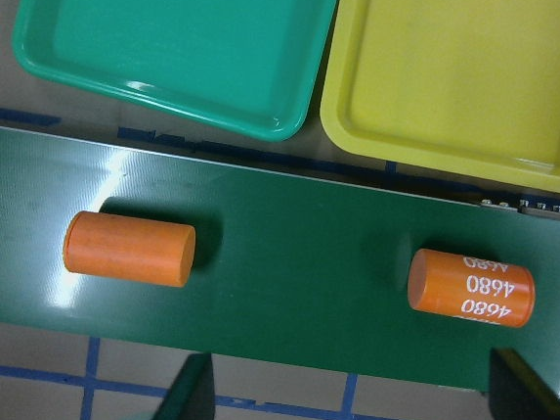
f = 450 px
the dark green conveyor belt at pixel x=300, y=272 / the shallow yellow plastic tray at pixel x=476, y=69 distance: 24.1 centimetres
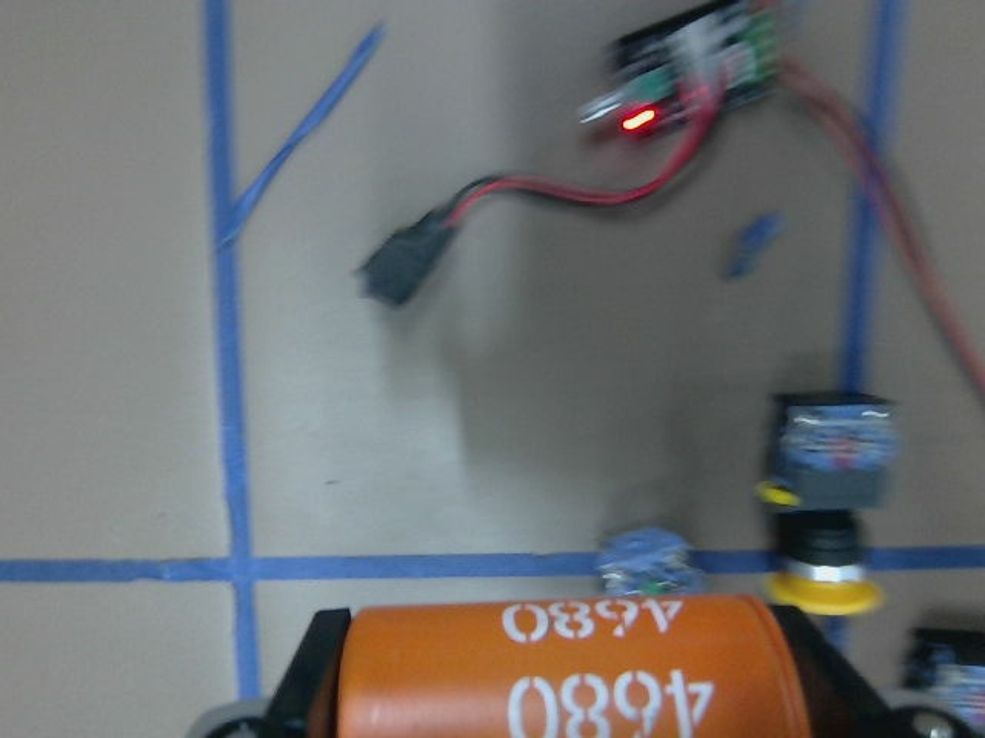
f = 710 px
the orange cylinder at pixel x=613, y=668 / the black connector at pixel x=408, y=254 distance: 17.1 centimetres
